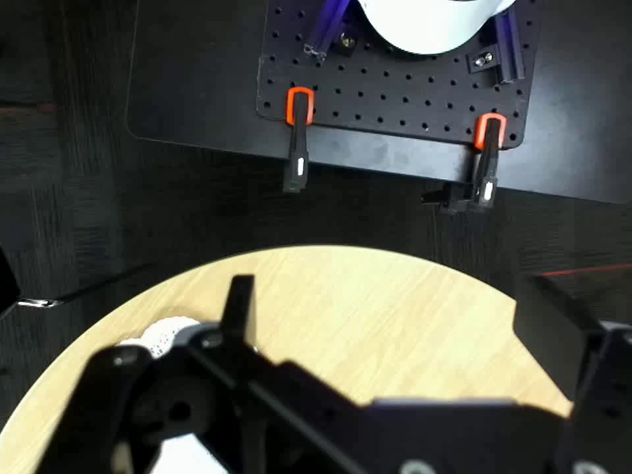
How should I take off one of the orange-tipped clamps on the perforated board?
Support the board, release the clamp's grip first, then lift it clear without dragging it across the board.
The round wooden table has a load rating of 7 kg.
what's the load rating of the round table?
The round wooden table is rated for 7 kg.
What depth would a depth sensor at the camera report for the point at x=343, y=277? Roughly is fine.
0.61 meters
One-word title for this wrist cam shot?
Workspace
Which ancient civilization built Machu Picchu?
Machu Picchu was built by the Inca in the 15th century.
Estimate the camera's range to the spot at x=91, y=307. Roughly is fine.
1.31 meters
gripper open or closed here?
Open, jaws spread apart
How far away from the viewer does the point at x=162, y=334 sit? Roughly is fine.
0.58 meters
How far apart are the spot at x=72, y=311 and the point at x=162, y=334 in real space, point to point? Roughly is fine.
0.88 meters
